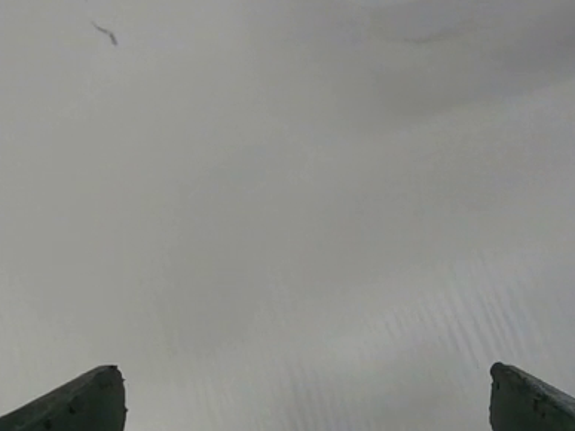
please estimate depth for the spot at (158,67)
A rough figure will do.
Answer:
Somewhere near 32 centimeters.
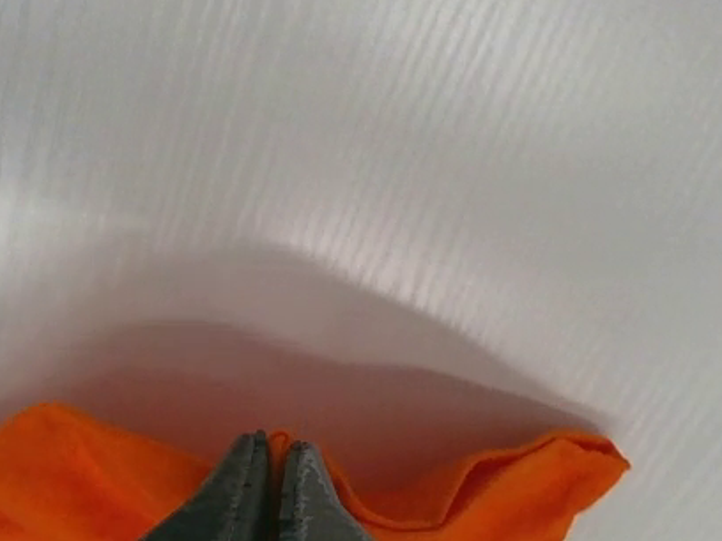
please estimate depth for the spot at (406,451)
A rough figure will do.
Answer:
Somewhere near 21 centimeters.
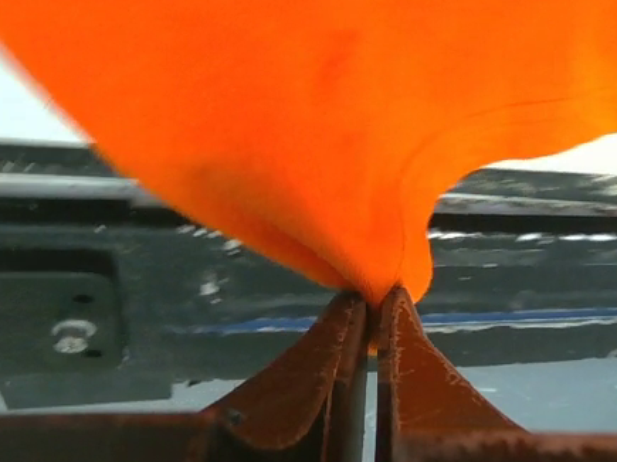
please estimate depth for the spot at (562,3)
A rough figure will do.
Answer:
Somewhere near 13 centimeters.
